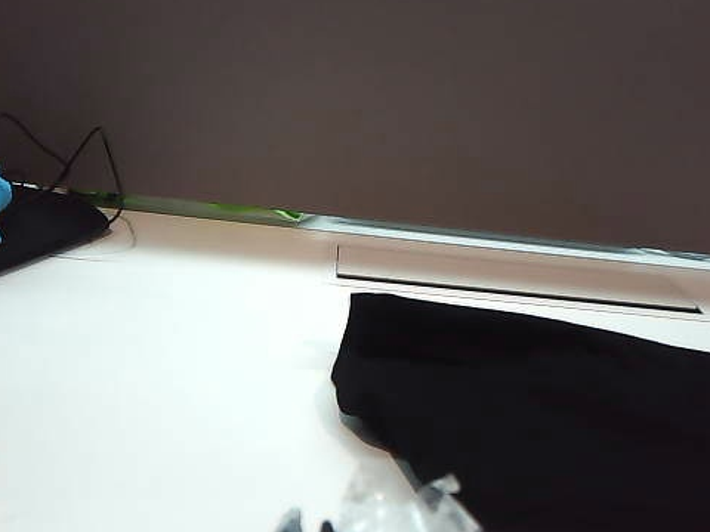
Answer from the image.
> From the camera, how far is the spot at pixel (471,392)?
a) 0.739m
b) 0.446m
b
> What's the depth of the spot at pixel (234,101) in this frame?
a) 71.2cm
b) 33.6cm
a
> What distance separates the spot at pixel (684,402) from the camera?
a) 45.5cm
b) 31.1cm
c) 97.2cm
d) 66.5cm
a
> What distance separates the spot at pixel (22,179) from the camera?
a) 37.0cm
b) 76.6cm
b
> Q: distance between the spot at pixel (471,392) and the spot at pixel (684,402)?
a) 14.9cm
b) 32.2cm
a
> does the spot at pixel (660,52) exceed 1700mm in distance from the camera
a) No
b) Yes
a
